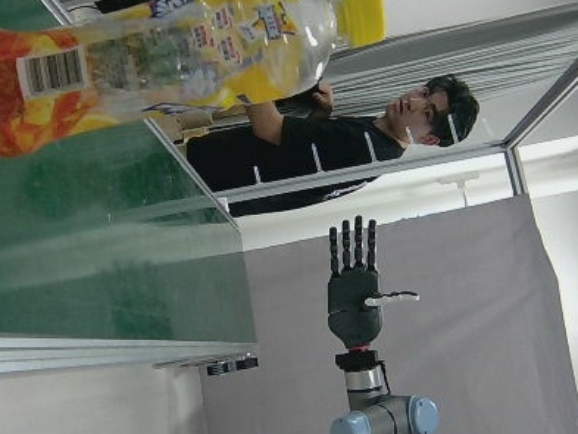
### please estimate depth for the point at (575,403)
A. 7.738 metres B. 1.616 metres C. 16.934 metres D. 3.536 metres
B. 1.616 metres

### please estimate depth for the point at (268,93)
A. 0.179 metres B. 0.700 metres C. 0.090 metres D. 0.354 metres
D. 0.354 metres

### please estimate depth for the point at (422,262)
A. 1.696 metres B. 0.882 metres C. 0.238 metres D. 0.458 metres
A. 1.696 metres

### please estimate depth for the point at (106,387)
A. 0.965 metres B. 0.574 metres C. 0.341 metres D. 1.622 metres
A. 0.965 metres

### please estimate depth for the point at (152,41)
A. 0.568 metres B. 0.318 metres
B. 0.318 metres

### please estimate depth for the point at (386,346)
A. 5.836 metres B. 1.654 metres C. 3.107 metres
B. 1.654 metres

